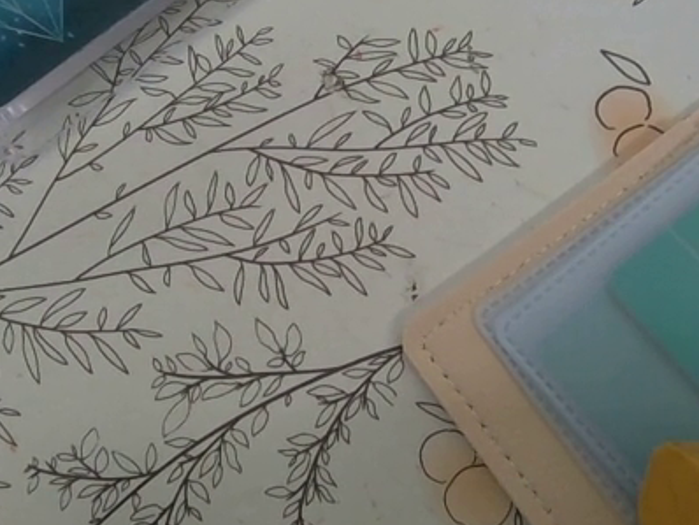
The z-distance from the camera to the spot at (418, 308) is 11.5 cm.
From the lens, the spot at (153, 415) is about 11.5 cm away.
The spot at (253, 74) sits 12.4 cm from the camera.
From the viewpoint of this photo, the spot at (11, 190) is 12.4 cm away.
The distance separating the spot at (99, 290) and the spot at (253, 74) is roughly 4.8 cm.
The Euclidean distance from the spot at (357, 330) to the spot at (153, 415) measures 3.7 cm.
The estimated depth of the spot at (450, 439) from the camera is 11.1 cm.
